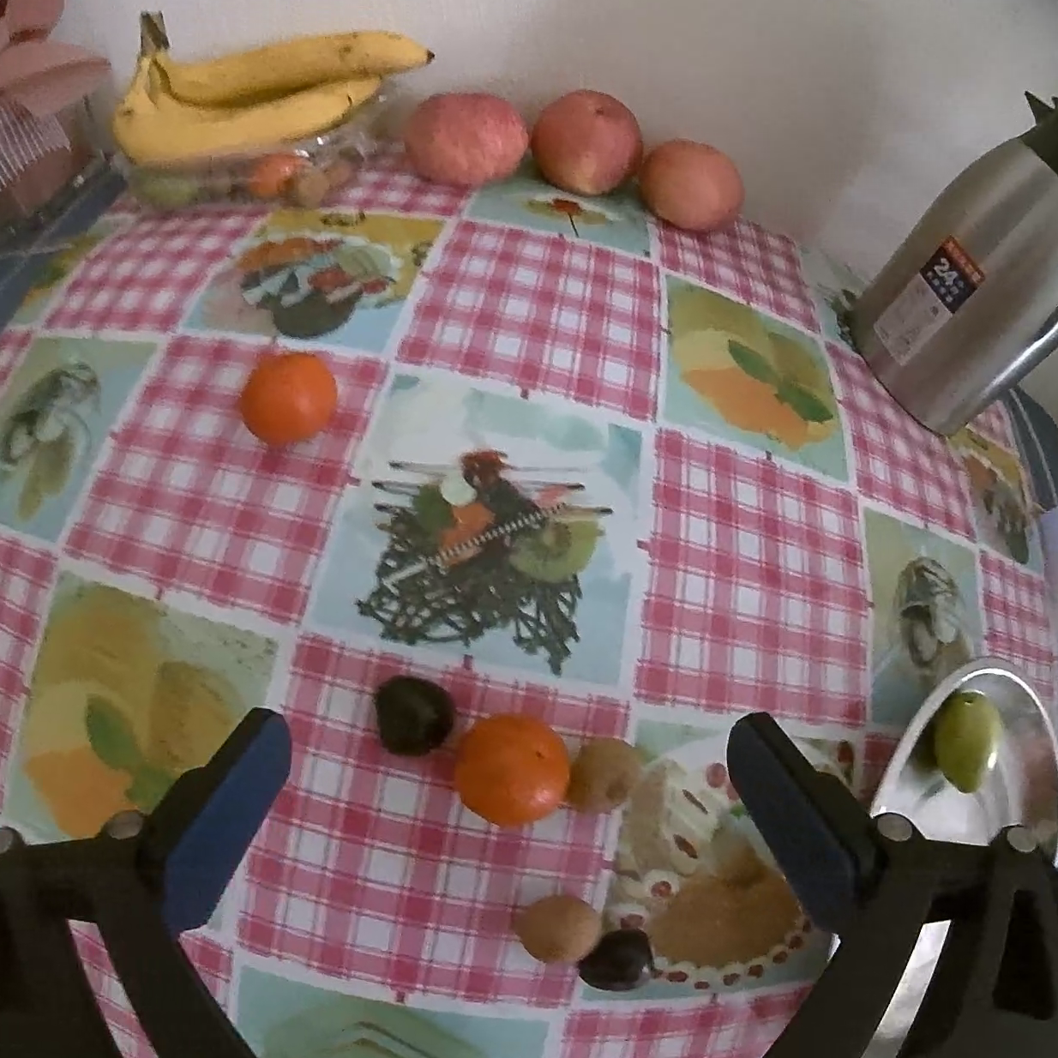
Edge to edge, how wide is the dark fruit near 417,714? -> 2.4 cm
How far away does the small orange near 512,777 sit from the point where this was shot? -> 14.0 cm
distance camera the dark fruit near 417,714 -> 15.4 cm
